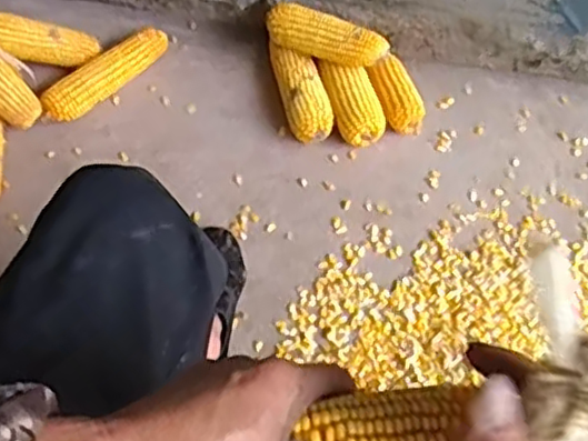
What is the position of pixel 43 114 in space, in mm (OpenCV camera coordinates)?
(-352, -149, 1040)

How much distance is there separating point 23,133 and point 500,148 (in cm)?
67.1

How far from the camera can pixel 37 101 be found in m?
1.018

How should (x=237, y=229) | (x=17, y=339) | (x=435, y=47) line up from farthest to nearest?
(x=435, y=47)
(x=237, y=229)
(x=17, y=339)

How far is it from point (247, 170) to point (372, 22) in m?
0.281

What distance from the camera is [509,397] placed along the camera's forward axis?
0.886 feet

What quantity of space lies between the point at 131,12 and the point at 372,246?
0.548 metres

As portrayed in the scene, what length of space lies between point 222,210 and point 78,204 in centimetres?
53.2

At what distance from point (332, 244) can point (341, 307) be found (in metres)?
0.090

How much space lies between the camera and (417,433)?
31.3 centimetres

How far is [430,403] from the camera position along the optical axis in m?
0.323

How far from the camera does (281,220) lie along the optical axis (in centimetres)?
99.5

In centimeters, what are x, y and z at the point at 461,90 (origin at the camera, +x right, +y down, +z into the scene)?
(24.8, -19.2, 109.5)

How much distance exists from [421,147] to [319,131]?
145 mm

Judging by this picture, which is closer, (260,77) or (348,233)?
(348,233)

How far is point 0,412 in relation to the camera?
0.844ft

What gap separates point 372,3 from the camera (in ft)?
3.338

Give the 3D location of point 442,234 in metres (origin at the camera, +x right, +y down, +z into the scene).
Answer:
(0.197, 0.019, 0.984)

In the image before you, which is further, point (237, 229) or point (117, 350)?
point (237, 229)

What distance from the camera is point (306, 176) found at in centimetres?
102.5

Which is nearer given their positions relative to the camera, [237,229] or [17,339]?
[17,339]

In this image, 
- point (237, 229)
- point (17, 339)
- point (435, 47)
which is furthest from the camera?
point (435, 47)

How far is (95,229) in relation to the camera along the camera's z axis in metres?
0.457
